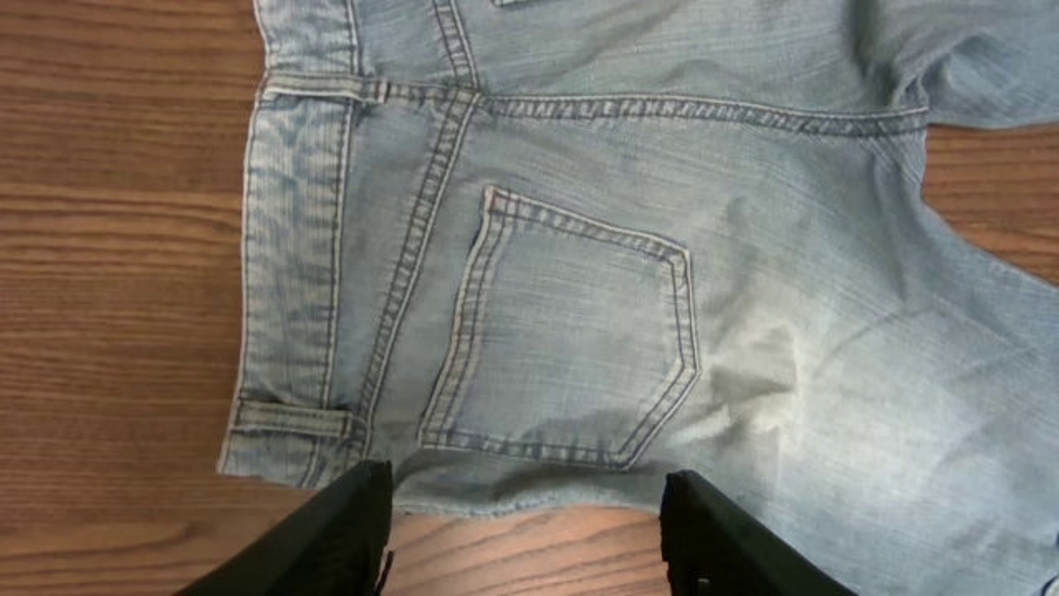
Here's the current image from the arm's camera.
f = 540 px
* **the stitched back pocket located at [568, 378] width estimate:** 13.0 cm
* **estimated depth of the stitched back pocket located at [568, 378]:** 27.8 cm
